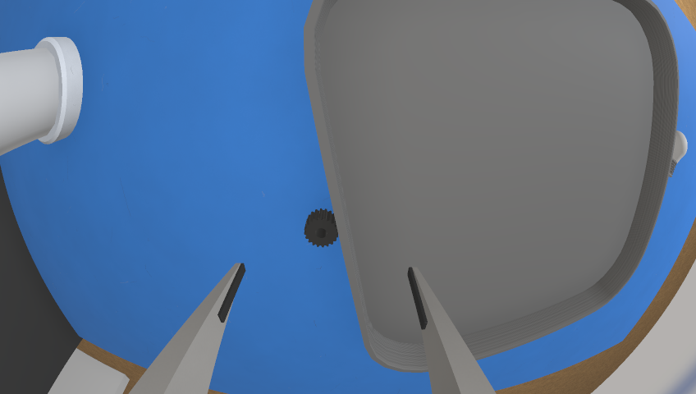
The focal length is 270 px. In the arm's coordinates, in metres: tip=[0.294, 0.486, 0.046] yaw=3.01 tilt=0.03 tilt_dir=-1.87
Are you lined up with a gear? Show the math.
Gear: at (321, 234)
Where the gripper would land: (327, 237)
Offset right in the picture ~ -0.003 m
Offset up in the picture ~ 0.008 m
Picture right, in the arm's axes = (cos(yaw), sin(yaw)) = (cos(3.01), sin(3.01)) = (-0.991, 0.131)
Picture up, in the arm's axes = (-sin(yaw), cos(yaw)) = (-0.131, -0.991)
Move = offset right * picture right + offset up * picture up = -0.003 * (-0.991, 0.131) + 0.008 * (-0.131, -0.991) = (0.002, -0.008) m
Target = tip + move = (0.294, 0.486) + (0.002, -0.008) = (0.296, 0.478) m
Length of the move = sqrt(0.002**2 + (-0.008)**2) = 0.008 m
Lined up (within 0.02 m)? 0.008 < 0.02, so yes
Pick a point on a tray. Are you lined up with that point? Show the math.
Tray: at (490, 158)
Where the gripper would land: (327, 237)
Offset right in the picture ~ 0.100 m
Offset up in the picture ~ 0.058 m
Picture right, in the arm's axes = (cos(yaw), sin(yaw)) = (cos(3.01), sin(3.01)) = (-0.991, 0.131)
Picture up, in the arm's axes = (-sin(yaw), cos(yaw)) = (-0.131, -0.991)
Move = offset right * picture right + offset up * picture up = 0.100 * (-0.991, 0.131) + 0.058 * (-0.131, -0.991) = (-0.107, -0.044) m
Target = tip + move = (0.294, 0.486) + (-0.107, -0.044) = (0.187, 0.442) m
Length of the move = sqrt((-0.107)**2 + (-0.044)**2) = 0.116 m
Lined up (within 0.02 m)? 0.116 >= 0.02, so no
